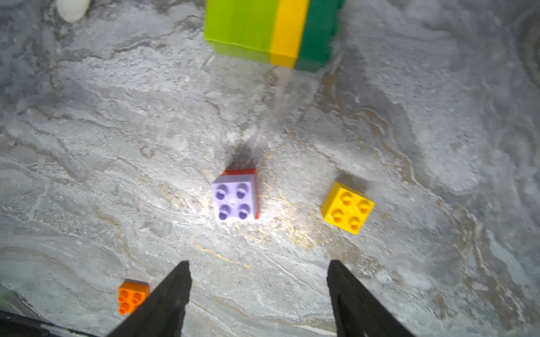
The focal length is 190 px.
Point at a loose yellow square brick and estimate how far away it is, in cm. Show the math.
Position in the image: (348, 207)
Endpoints: (337, 227), (355, 190)
Size in the image = sqrt((355 - 337)^2 + (227 - 190)^2) = 41 px
Physical size ≈ 3.4 cm
Distance from the camera = focal length * physical size / size in the image = 190 * 3.4 / 41 = 15.8 cm
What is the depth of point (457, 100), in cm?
15.9
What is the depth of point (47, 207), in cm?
20.6
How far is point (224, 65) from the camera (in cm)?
16.5
